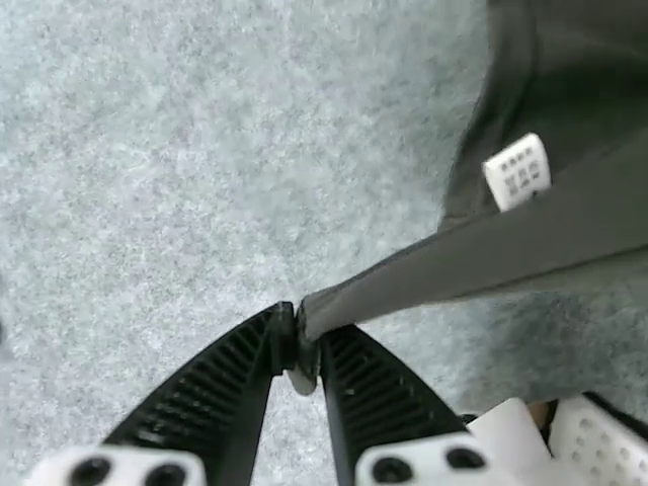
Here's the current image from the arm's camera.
Which is closest to the camera between the spot at pixel (432, 427) and the spot at pixel (280, 384)? Reply in plain English.
The spot at pixel (432, 427), I think.

Would the spot at pixel (536, 66) be farther from the viewpoint than the spot at pixel (288, 168)?
Nope.

Taking depth into account, what's the distance between the spot at pixel (99, 350) and the spot at pixel (167, 190)? Reply in plain English.
About 10.3 centimeters apart.

Depth of the spot at pixel (167, 190) from the viewer? Reply in plain English.
23.3 centimeters from the camera.

I need to know which is nearer the camera, the spot at pixel (289, 248) or the spot at pixel (99, 350). Reply in plain English.
That's the spot at pixel (289, 248).

From the spot at pixel (288, 168), how far is the spot at pixel (289, 248)? Reply in plain English.
3.9 centimeters

I need the actual distance from the spot at pixel (536, 66) to the spot at pixel (432, 427), not the on-screen one. Reply in plain English.
Around 15.4 centimeters.

